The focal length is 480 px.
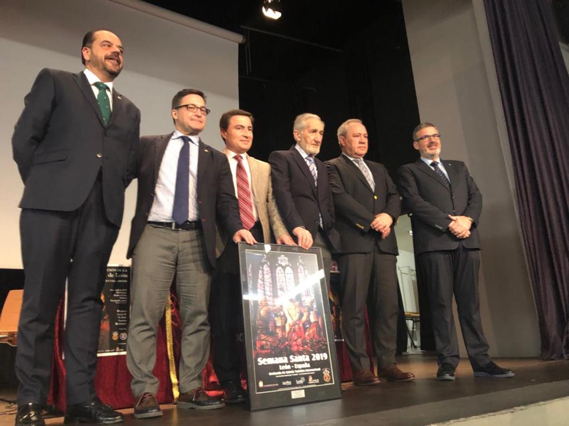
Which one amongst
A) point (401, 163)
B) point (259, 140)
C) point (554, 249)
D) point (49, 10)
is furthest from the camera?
point (259, 140)

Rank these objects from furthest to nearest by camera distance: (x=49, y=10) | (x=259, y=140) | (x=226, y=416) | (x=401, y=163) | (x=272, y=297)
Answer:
(x=259, y=140) → (x=401, y=163) → (x=49, y=10) → (x=272, y=297) → (x=226, y=416)

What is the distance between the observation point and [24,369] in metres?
1.79

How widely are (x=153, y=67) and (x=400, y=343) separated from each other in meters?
5.06

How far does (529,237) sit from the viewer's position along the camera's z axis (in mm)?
4008

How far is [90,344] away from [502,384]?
1.94 metres

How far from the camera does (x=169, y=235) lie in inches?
89.4

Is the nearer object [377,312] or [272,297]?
[272,297]

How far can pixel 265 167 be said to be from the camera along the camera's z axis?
2936 mm

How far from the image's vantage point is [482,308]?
441 centimetres

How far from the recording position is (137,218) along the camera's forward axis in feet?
7.41

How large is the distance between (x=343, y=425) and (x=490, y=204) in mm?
3412

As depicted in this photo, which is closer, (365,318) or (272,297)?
(272,297)

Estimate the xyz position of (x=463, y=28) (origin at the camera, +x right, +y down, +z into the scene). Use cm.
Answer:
(179, -185, 483)

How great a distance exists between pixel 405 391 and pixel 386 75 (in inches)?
232

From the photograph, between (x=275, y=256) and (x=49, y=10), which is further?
(x=49, y=10)

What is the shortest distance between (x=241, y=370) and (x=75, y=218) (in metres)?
1.38

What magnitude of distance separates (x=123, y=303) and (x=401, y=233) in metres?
6.62

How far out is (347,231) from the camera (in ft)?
9.52

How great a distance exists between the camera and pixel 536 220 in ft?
13.2

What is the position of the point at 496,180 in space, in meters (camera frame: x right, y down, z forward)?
(1.94, -0.30, 4.41)

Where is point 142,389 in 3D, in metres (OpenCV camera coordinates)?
(-0.60, 0.75, 2.05)

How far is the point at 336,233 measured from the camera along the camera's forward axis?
2.88 meters
